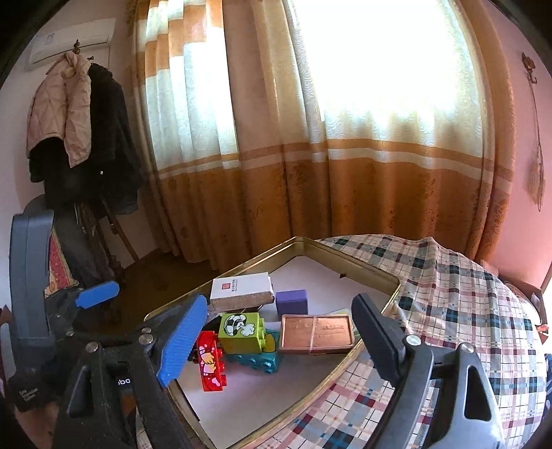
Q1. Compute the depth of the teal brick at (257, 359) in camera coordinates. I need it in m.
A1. 0.188m

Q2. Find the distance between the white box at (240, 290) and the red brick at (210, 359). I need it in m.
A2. 0.097m

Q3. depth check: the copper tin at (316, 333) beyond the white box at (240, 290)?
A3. no

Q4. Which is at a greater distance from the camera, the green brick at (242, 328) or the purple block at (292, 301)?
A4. the purple block

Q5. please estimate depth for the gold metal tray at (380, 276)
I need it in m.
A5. 0.269m

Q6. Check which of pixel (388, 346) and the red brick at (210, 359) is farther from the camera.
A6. the red brick at (210, 359)

